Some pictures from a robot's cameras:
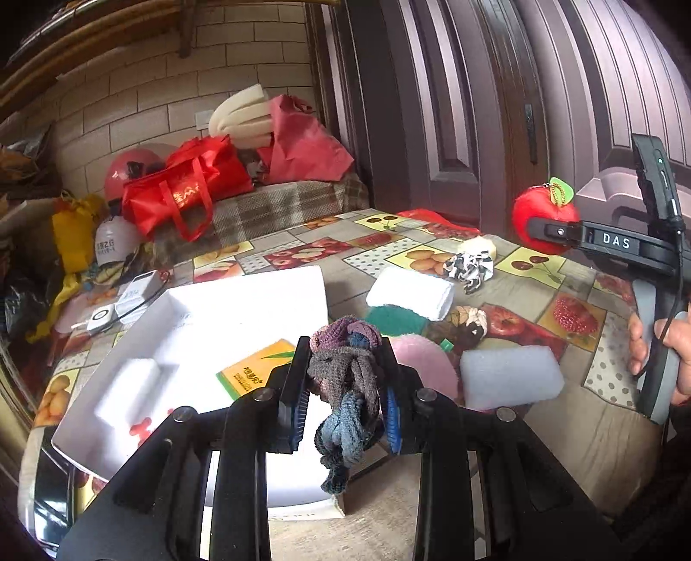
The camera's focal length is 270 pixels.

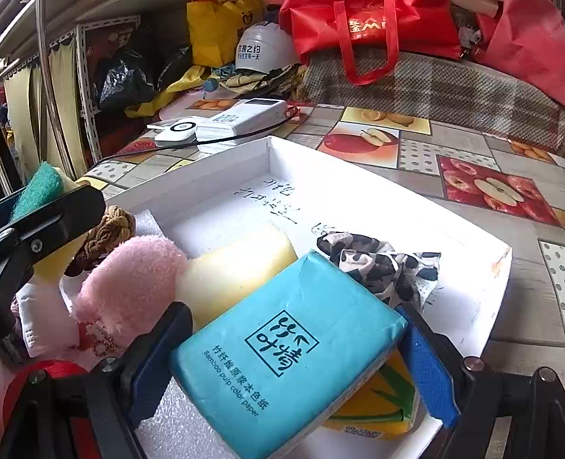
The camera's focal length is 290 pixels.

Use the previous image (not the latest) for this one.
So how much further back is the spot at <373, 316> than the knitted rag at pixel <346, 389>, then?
About 17.5 cm
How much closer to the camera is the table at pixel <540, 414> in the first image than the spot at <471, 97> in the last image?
32.5 cm
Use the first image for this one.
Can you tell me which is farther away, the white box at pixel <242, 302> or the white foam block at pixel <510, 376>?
The white box
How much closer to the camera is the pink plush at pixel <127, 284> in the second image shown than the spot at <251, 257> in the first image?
43.1 cm
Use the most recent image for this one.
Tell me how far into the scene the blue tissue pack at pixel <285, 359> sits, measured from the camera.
About 8.4 cm
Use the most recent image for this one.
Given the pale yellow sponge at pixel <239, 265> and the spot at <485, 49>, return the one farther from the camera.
The spot at <485, 49>
